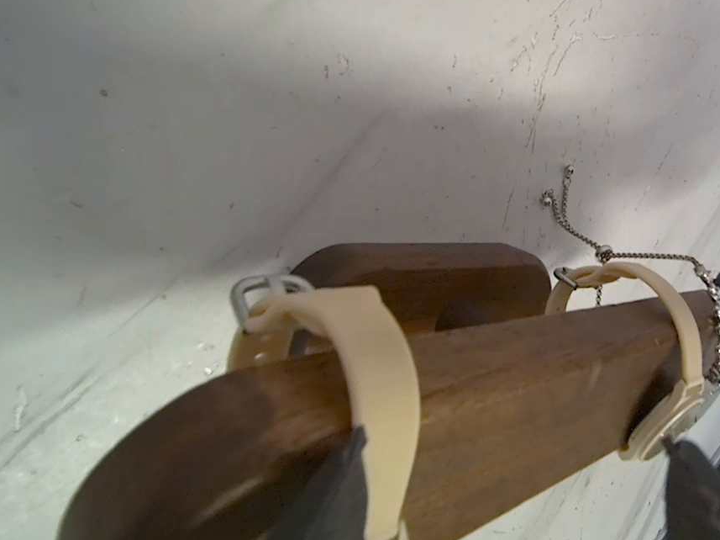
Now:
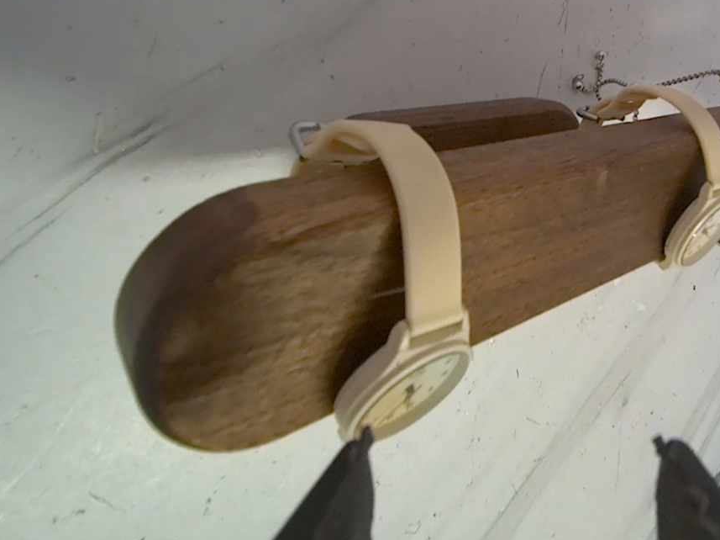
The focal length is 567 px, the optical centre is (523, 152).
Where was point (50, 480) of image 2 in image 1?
out of view
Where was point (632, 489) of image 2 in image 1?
out of view
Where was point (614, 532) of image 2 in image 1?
out of view
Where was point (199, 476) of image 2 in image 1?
out of view
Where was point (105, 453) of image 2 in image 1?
out of view
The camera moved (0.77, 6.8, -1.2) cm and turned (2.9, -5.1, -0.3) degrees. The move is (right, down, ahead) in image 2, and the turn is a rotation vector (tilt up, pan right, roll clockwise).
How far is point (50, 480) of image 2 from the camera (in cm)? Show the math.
In image 1: out of view, so can't triangulate
Depth ≈ 15.6 cm
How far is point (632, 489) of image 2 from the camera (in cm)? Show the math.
In image 1: out of view, so can't triangulate
Depth ≈ 38.1 cm
